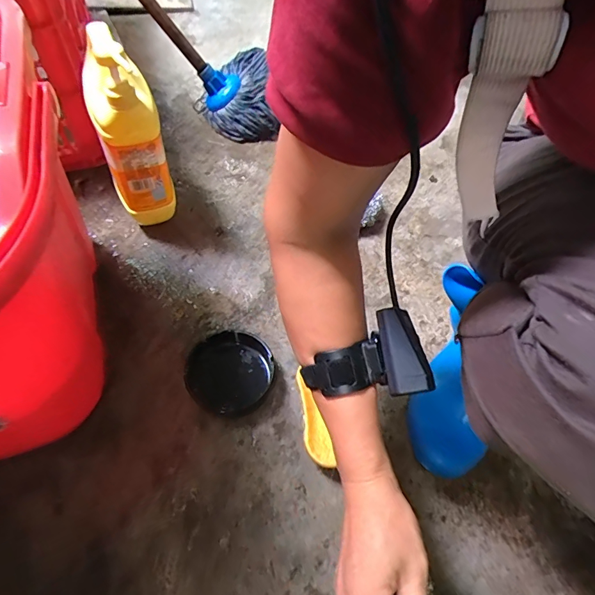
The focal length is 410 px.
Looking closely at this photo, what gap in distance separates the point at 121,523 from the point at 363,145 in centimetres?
41.9

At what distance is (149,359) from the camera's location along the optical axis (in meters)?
0.507

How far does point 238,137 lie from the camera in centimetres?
76.6

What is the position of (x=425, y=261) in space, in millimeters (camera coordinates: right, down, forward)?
(196, -55, 632)

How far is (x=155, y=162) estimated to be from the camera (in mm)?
528

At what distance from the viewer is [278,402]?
1.611 feet

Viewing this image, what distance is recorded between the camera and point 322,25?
0.171 m

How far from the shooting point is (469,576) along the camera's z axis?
1.335 ft

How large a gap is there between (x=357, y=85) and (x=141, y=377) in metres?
0.423

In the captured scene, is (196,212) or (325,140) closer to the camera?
(325,140)

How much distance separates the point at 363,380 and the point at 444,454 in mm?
196

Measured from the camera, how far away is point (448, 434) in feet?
1.491

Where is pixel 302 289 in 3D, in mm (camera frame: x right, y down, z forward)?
(4, -6, 323)

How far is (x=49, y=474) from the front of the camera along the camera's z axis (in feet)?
1.437

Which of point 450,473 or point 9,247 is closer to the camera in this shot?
point 9,247

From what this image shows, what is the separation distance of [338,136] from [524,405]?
0.156 metres

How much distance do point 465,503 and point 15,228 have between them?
1.553ft

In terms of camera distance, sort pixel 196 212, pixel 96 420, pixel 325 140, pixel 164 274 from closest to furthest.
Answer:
pixel 325 140
pixel 96 420
pixel 164 274
pixel 196 212

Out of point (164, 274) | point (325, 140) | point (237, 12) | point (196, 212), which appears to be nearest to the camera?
point (325, 140)

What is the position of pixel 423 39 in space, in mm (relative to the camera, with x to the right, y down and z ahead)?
(48, -98, 157)

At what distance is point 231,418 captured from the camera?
0.476 metres

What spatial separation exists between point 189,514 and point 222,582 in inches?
2.71

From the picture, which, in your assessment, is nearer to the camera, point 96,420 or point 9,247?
point 9,247
